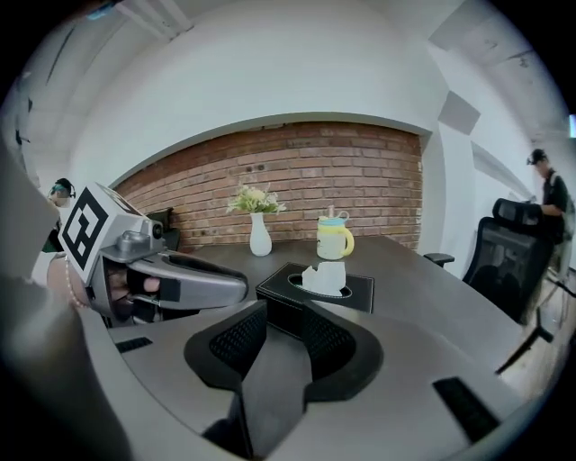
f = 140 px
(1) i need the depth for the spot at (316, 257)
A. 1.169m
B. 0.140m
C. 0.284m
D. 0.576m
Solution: D
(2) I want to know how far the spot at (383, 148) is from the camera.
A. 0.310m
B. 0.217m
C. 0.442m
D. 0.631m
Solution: D
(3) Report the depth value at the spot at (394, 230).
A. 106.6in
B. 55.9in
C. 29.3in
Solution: C
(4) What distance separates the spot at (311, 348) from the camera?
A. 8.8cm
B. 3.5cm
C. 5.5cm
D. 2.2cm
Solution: A
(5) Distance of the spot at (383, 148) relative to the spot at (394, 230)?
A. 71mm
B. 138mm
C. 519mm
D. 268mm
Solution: C
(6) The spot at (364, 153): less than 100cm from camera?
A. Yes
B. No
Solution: A
